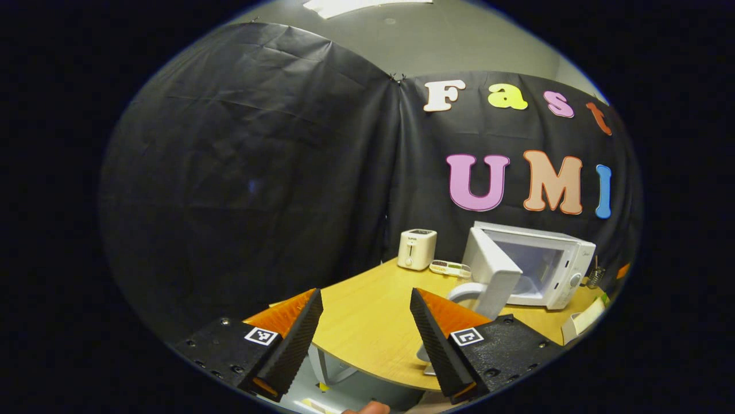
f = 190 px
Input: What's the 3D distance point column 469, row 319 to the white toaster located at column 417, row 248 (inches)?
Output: 24.6 in
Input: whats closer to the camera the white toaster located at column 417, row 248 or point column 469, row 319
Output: point column 469, row 319
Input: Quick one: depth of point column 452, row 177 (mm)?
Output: 786 mm
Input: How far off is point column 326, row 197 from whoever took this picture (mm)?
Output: 670 mm
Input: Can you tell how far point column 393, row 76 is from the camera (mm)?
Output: 966 mm
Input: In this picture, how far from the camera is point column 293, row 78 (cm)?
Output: 46.3 cm
